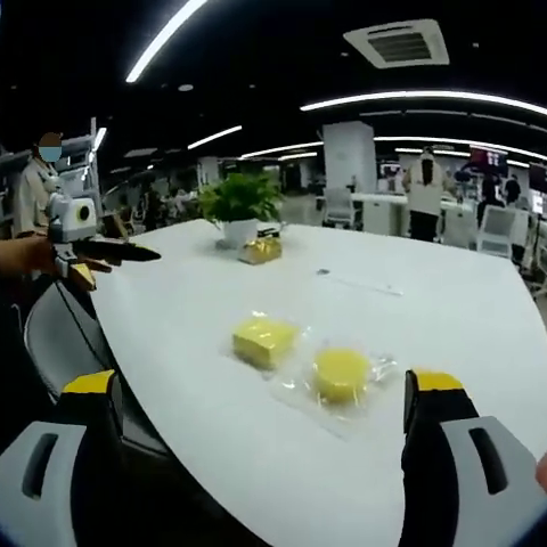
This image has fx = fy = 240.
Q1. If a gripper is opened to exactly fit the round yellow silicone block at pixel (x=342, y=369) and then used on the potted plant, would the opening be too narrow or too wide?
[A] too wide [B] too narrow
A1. B

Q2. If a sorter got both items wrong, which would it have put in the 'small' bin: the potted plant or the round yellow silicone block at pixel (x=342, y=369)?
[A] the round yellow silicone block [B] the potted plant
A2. B

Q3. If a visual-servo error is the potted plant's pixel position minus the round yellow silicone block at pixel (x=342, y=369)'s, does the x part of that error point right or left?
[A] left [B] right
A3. A

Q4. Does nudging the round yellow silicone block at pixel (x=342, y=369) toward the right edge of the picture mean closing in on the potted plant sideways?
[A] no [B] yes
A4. A

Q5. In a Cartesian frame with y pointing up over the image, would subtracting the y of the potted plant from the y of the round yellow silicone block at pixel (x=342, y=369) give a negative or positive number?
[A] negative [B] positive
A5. A

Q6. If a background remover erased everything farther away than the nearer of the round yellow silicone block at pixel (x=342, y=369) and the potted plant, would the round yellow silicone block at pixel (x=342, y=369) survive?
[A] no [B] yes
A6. B

